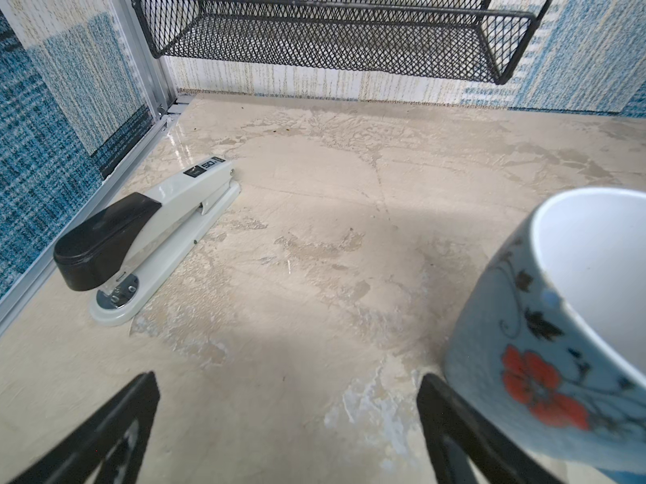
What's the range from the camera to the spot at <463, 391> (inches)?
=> 5.9 inches
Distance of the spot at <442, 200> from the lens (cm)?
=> 26.9 centimeters
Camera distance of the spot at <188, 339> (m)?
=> 0.172 meters
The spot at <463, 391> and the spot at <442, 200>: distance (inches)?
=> 6.5 inches
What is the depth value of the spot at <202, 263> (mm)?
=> 207 millimeters
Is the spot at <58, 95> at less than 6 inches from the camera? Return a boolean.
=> false
